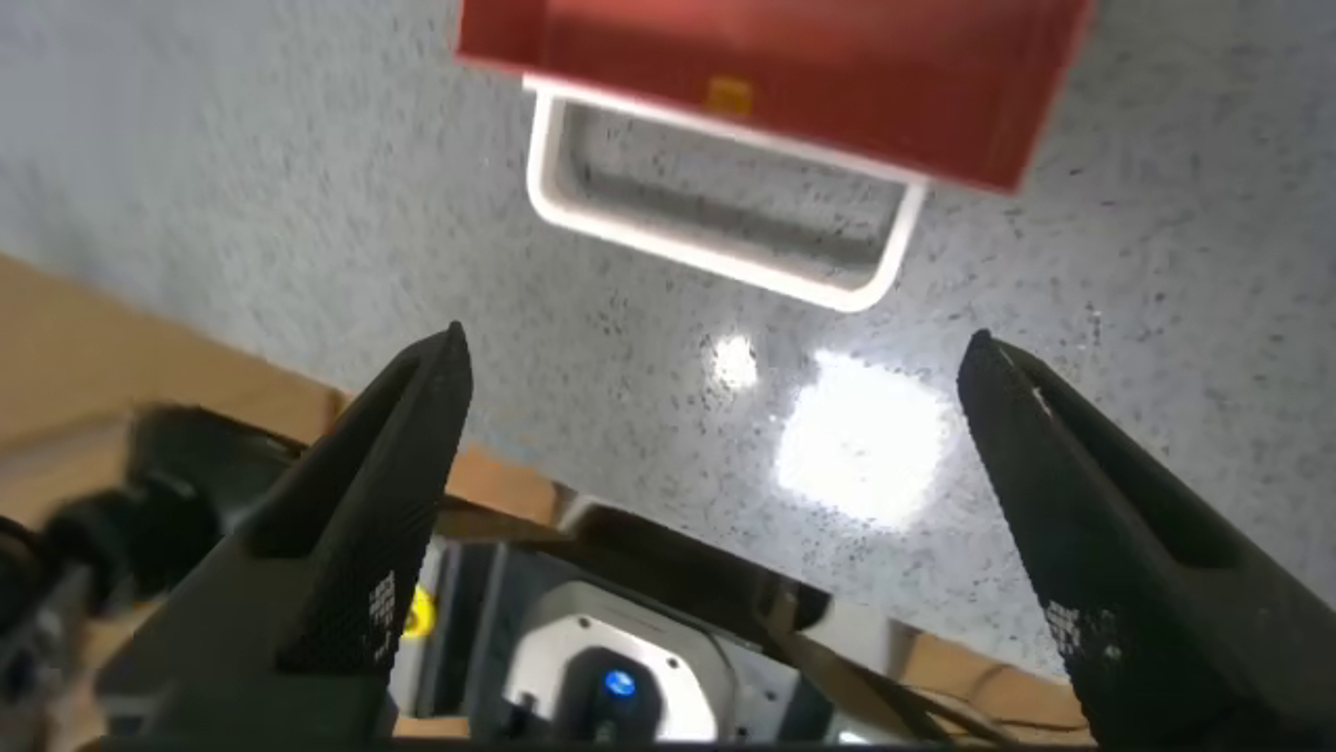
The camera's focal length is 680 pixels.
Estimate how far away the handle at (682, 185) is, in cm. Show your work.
Real size ≈ 14.8 cm
Opposite edges: (531, 143), (904, 249)
Size in pixels = √((904 - 531)² + (249 - 143)²) = 388 px
Distance = focal length · real size / size in pixels = 680 · 14.8 / 388 = 25.9 cm
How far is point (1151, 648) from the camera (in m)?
0.075
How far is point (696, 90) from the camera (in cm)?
27.8
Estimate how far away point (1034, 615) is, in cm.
29.4
